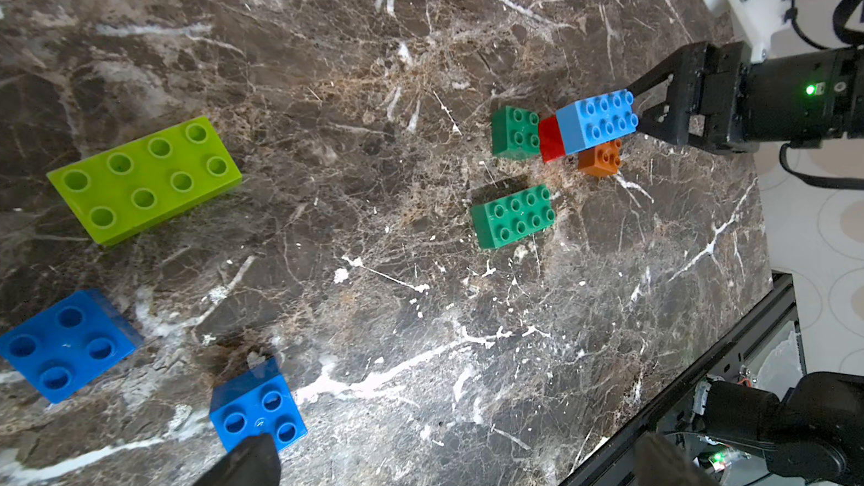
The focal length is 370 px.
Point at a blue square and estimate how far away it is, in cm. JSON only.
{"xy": [598, 119], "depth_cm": 27.1}
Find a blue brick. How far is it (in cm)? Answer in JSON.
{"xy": [71, 343], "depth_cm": 15.1}
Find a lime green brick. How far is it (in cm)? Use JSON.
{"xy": [134, 185], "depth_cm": 16.3}
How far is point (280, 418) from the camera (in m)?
0.17
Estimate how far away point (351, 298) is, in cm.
23.2
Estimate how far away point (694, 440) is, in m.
0.41
